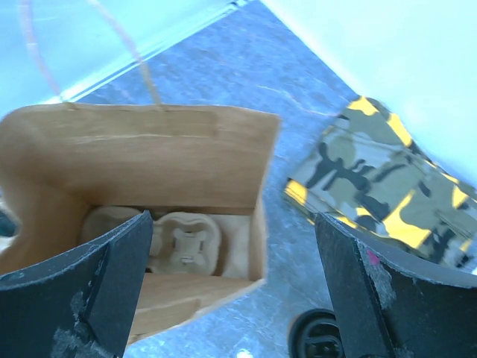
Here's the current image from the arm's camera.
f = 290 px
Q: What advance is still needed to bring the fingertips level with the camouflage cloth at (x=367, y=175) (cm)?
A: Approx. 24.8 centimetres
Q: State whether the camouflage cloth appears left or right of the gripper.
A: Right
